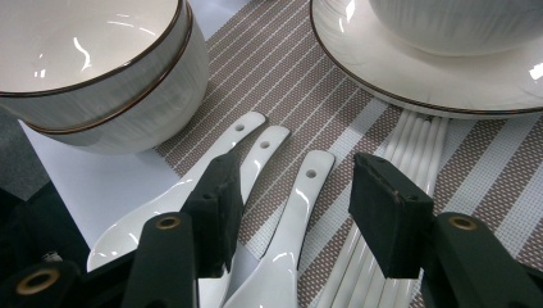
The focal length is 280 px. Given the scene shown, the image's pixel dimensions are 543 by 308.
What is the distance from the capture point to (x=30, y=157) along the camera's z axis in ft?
3.857

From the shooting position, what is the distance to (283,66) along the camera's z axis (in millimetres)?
211

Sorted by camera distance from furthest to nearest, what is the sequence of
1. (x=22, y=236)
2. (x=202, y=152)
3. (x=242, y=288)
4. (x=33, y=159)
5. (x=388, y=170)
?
(x=33, y=159), (x=22, y=236), (x=202, y=152), (x=242, y=288), (x=388, y=170)

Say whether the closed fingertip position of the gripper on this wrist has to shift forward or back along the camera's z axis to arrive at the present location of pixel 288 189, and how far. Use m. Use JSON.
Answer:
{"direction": "forward", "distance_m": 0.054}

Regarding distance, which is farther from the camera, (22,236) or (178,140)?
(22,236)

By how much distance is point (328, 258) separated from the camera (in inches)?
5.69

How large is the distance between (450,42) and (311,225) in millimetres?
114

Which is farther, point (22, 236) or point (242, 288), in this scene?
point (22, 236)

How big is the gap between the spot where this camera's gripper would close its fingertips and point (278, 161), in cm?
6.4

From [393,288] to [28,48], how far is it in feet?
0.783

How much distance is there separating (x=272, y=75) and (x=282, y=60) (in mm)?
15

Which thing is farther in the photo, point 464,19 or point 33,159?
point 33,159

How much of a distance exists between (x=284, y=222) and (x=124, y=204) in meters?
0.116

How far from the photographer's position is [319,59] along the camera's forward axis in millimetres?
205

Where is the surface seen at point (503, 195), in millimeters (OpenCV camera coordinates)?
(117, 21, 139)

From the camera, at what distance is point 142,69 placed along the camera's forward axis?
0.423 ft

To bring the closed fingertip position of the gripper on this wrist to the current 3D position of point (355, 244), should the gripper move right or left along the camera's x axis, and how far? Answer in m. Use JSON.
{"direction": "right", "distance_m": 0.034}

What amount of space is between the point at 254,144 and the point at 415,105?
91 millimetres

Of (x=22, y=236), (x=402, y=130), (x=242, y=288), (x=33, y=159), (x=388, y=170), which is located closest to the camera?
(x=388, y=170)

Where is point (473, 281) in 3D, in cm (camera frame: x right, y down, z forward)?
(3.7, 2.3, 5.0)

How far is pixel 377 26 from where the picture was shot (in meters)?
0.197

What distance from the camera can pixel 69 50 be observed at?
0.174 meters

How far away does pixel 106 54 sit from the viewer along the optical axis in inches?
7.13

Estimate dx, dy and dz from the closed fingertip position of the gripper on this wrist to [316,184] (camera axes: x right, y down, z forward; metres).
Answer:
(0.016, 0.010, 0.040)

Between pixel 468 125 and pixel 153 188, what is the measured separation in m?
0.200

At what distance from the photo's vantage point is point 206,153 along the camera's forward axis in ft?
0.574

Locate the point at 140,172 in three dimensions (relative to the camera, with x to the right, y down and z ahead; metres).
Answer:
(-0.094, 0.013, 0.198)
